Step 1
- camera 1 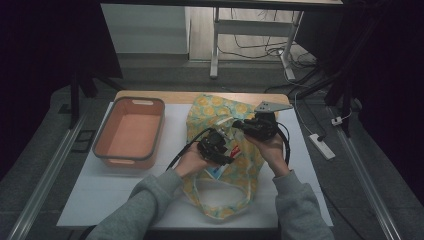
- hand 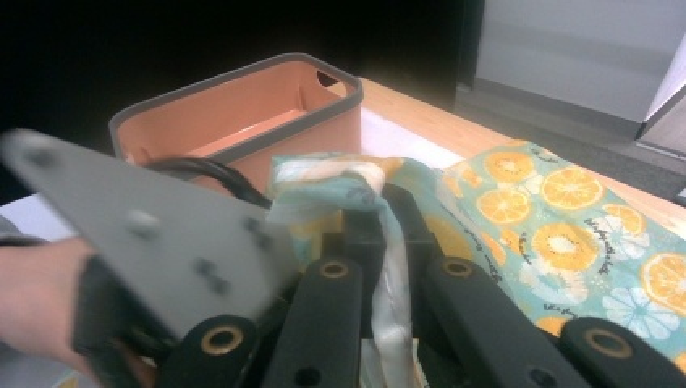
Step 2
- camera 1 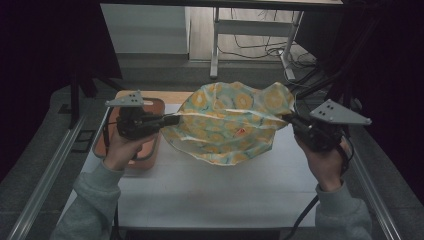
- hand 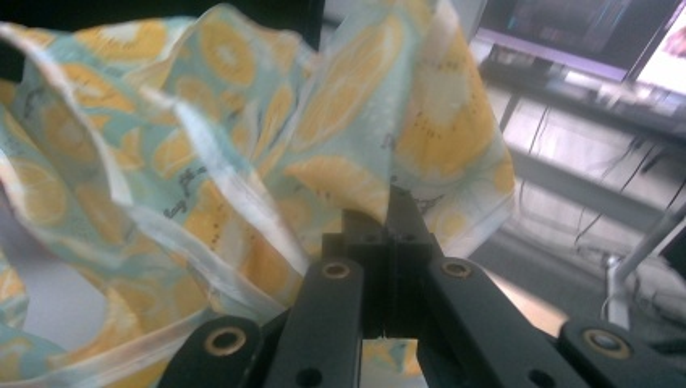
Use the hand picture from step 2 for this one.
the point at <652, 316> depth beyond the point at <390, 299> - 1390mm
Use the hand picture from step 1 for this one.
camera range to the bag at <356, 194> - 93mm
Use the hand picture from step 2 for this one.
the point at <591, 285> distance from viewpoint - 1584mm
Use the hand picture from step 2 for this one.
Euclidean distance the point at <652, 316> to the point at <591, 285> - 232mm
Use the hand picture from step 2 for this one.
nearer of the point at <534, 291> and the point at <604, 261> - The point at <534, 291>
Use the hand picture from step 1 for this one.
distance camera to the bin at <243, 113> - 522mm
